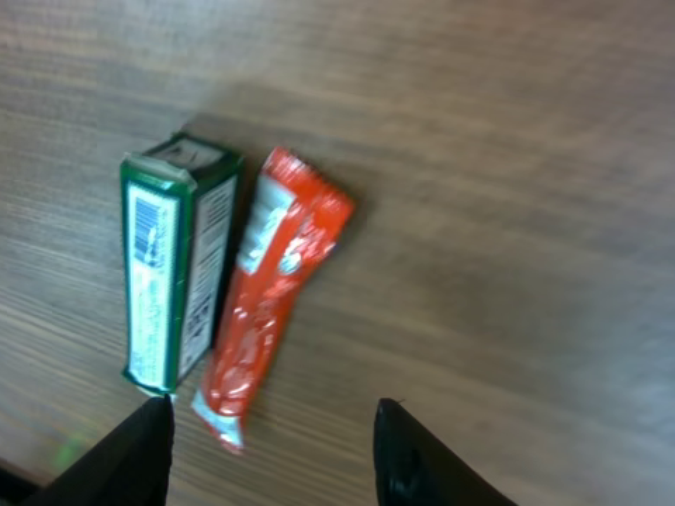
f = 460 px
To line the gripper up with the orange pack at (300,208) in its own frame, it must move 2 centimeters up.
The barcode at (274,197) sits 8 centimeters from the gripper's fingertips.
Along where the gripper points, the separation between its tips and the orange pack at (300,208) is 7 centimeters.
